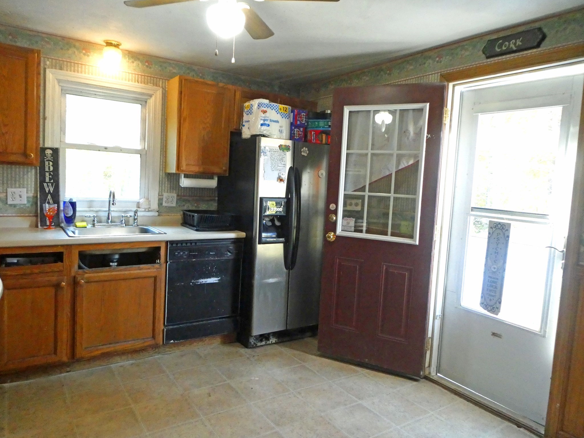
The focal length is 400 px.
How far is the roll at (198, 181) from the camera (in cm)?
349.5
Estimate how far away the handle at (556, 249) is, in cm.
227.5
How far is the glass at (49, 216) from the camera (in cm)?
289.4
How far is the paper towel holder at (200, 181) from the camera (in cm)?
349.5
